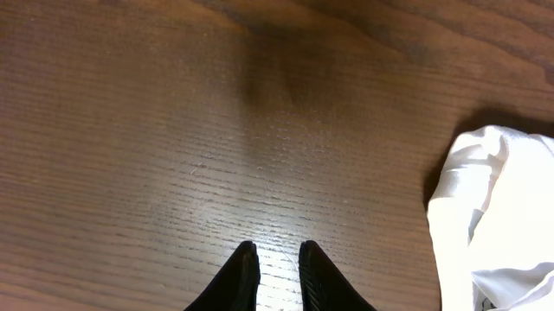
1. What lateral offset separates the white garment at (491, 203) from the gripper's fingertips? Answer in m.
Probably 0.11 m to the right.
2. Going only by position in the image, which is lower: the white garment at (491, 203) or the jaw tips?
The jaw tips are lower in the image.
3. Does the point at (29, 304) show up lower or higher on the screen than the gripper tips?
The point at (29, 304) is lower in the photo.
